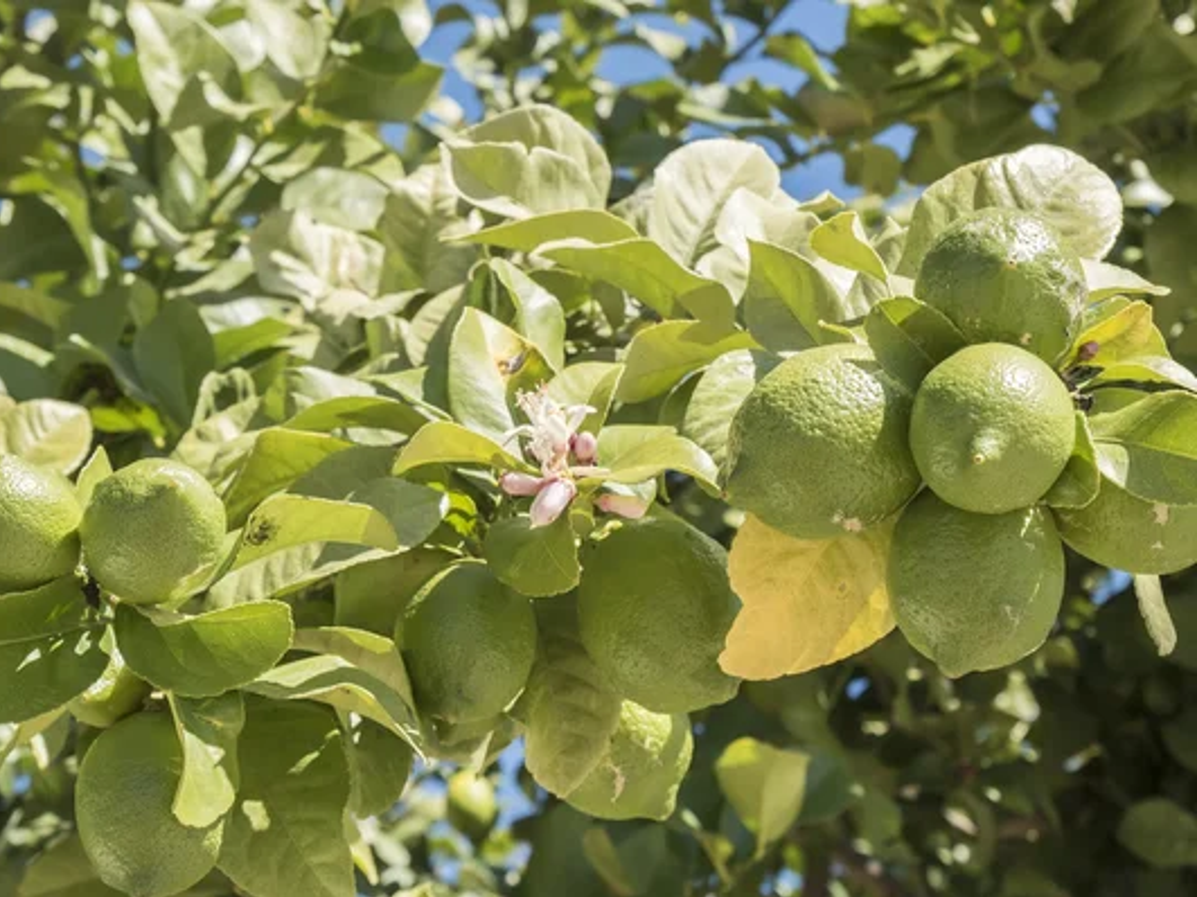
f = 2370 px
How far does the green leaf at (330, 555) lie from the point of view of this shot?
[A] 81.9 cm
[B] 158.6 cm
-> [A]
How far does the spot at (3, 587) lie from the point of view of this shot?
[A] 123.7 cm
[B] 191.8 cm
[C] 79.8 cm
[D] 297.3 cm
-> [C]
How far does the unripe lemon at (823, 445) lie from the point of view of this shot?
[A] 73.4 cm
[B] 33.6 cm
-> [A]
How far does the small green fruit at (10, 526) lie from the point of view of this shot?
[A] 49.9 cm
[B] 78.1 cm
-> [B]
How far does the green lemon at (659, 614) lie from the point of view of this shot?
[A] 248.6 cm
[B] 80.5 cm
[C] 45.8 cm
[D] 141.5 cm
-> [B]
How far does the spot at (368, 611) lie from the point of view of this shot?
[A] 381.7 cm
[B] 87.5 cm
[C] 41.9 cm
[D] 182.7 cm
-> [B]
